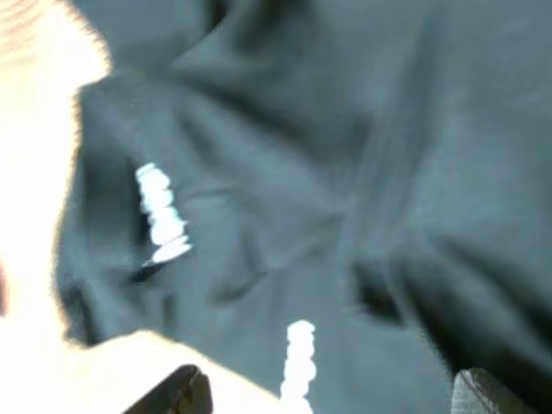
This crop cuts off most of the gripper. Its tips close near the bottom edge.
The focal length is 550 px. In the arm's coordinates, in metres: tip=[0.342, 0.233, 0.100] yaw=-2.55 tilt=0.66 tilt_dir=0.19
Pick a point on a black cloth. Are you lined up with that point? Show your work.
Black cloth: pixel (508, 139)
Spot straight below the gripper: (482, 283)
Offset right in the image ≈ 0.005 m
Offset up in the image ≈ 0.040 m
Image right, in the arm's axes = (cos(yaw), sin(yaw)) = (cos(-2.55), sin(-2.55)) = (-0.830, -0.558)
Image up, in the arm's axes = (-sin(yaw), cos(yaw)) = (0.558, -0.830)
Move = offset right × image right + offset up × image up = 0.005 × (-0.830, -0.558) + 0.040 × (0.558, -0.830) = (0.018, -0.036) m
Target = tip + move = (0.342, 0.233) + (0.018, -0.036) = (0.360, 0.197) m
Distance to move = √(0.018² + (-0.036)²) = 0.040 m
Lined up (within 0.02 m)? 0.040 ≥ 0.02, so no
